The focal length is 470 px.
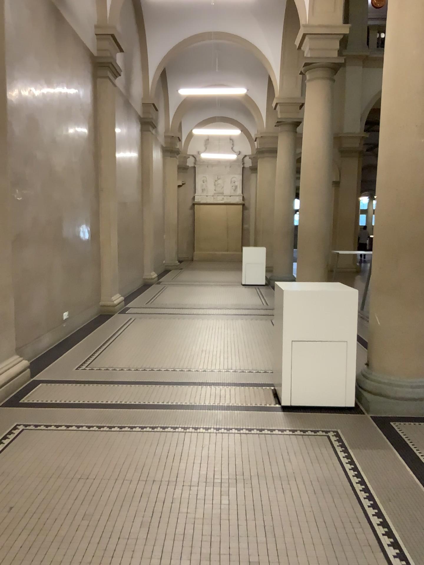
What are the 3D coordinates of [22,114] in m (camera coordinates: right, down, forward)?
(-1.84, -1.60, 4.56)

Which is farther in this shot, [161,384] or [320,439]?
[161,384]

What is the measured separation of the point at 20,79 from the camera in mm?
4520

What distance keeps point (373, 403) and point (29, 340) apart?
330cm

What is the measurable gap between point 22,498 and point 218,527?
1.09m

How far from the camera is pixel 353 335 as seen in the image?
3.85 meters

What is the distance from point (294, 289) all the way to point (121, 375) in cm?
198

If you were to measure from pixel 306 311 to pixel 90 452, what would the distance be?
1.94 m

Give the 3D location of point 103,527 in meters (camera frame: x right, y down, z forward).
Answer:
(-0.54, 1.22, 2.34)

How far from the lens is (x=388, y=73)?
3.73m

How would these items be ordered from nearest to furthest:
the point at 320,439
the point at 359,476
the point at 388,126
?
the point at 359,476 < the point at 320,439 < the point at 388,126

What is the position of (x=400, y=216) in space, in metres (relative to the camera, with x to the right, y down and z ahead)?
(1.50, -0.52, 3.78)

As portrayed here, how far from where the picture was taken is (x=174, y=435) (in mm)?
3379

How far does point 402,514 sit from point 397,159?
2573mm

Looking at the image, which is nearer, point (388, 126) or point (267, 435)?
point (267, 435)

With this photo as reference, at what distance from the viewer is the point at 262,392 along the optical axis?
4262mm

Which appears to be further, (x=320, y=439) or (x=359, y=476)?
(x=320, y=439)

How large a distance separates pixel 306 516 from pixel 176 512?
675 millimetres

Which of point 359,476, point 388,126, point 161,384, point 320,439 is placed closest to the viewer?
point 359,476

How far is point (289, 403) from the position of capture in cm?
393

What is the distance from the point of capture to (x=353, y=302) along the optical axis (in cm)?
384

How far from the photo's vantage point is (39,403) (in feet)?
12.9

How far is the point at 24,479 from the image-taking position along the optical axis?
2.78 meters
